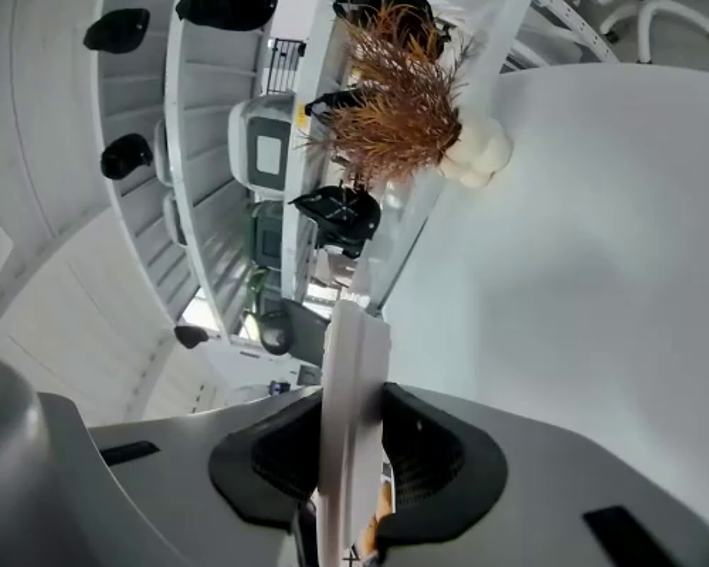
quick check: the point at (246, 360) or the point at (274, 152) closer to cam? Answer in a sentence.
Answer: From the camera's viewpoint, the closer of the point at (246, 360) and the point at (274, 152) is the point at (274, 152).
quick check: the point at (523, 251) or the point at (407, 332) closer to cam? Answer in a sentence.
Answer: From the camera's viewpoint, the closer of the point at (523, 251) and the point at (407, 332) is the point at (523, 251).
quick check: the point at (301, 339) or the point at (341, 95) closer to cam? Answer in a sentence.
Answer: From the camera's viewpoint, the closer of the point at (301, 339) and the point at (341, 95) is the point at (341, 95).
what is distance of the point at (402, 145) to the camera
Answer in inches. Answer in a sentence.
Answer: Looking through the camera, the point at (402, 145) is about 9.2 in away.
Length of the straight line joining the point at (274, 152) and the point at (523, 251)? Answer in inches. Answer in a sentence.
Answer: A string stretched from the point at (274, 152) to the point at (523, 251) would measure 27.2 in.
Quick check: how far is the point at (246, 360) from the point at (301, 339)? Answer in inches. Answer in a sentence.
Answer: The straight-line distance between the point at (246, 360) and the point at (301, 339) is 149.9 in.
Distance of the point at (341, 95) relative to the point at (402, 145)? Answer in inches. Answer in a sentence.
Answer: Between the point at (402, 145) and the point at (341, 95), the distance is 12.9 in.
